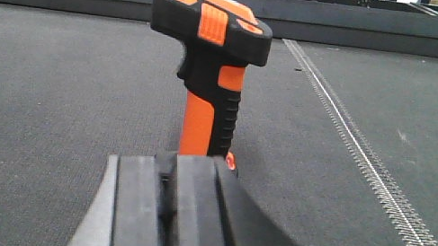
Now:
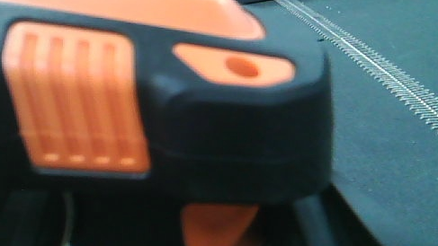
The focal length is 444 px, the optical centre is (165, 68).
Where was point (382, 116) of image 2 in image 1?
[311, 114]
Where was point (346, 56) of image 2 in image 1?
[310, 82]
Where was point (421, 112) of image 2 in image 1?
[334, 118]
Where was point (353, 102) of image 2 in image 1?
[299, 104]
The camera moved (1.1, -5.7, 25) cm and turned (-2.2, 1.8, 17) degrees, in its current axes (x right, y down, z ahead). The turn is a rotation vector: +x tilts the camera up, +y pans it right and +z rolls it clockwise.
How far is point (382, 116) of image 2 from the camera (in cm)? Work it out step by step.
Match in image 1: (311, 114)
Lens distortion: small
Without the rotation = (311, 114) rotated by (2.2, -1.8, -17) degrees = (300, 55)
Shift in x = 300 - 382 = -82 px
Pixels from centre = 300 - 165 = 135 px
Depth = (focal length × move right - pixels from centre × move ahead) / shift = (444 × 1.1 - 135 × 25) / (-82) = (488.4 - 3375) / (-82) = -2886.6 / (-82) = 35.2 cm
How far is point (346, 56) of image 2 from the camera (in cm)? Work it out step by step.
Match in image 1: (310, 82)
Lens distortion: small
Without the rotation = (310, 82) rotated by (2.2, -1.8, -17) degrees = (290, 25)
Shift in x = 290 - 346 = -56 px
Pixels from centre = 290 - 165 = 125 px
Depth = (focal length × move right - pixels from centre × move ahead) / shift = (444 × 1.1 - 125 × 25) / (-56) = (488.4 - 3125) / (-56) = -2636.6 / (-56) = 47.1 cm
